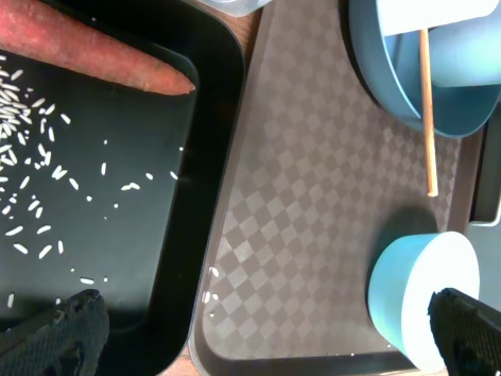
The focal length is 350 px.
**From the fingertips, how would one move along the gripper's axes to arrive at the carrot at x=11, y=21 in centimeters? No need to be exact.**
left: 11cm / up: 7cm / forward: 9cm

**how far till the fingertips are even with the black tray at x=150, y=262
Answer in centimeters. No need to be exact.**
9cm

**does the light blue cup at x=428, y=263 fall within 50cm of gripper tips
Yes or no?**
yes

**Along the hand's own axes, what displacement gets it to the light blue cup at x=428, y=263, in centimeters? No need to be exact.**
right: 13cm / down: 11cm / forward: 15cm

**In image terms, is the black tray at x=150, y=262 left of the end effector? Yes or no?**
yes

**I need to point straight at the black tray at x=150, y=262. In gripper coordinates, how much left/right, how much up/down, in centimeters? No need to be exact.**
left: 7cm / down: 5cm

